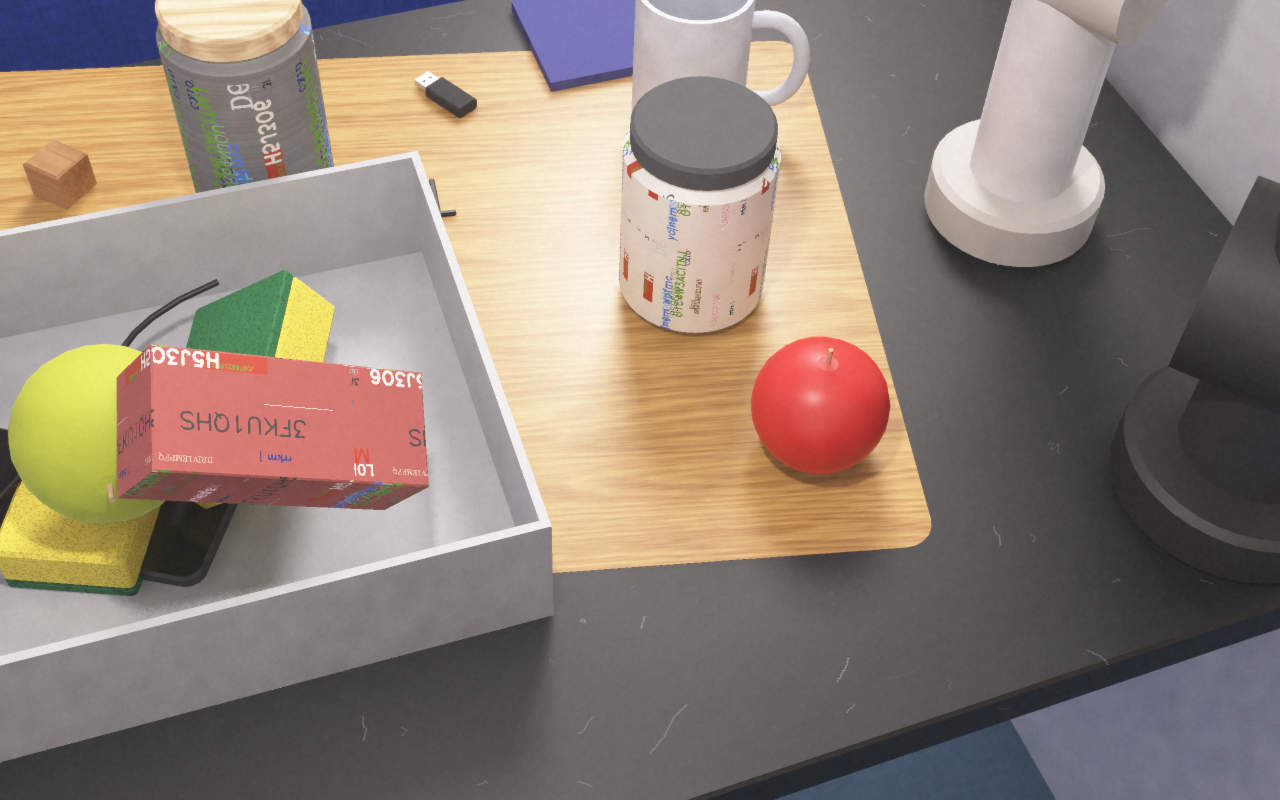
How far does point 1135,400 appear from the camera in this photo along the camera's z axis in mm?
794

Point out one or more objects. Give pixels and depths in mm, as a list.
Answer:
- jar (244, 89): 787 mm

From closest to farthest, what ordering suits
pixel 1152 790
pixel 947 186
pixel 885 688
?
pixel 885 688 → pixel 947 186 → pixel 1152 790

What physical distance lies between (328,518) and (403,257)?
0.607 ft

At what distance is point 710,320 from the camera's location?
844 mm

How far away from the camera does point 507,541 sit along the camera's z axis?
2.227 feet

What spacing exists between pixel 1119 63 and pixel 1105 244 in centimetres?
16.5

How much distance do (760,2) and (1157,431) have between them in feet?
1.442

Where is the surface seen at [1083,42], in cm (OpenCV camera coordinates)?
(23.1, -18.6, 79.7)

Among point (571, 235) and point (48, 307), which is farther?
point (571, 235)

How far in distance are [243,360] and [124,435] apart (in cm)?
5.9

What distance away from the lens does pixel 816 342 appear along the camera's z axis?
0.773 meters

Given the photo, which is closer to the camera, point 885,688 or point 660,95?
point 885,688

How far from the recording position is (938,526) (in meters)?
0.780

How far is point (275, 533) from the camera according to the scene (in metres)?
0.760

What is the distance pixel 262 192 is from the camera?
32.17 inches

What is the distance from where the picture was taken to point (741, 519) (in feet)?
2.553

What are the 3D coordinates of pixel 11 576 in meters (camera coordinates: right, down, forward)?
(-0.298, 0.084, 0.726)
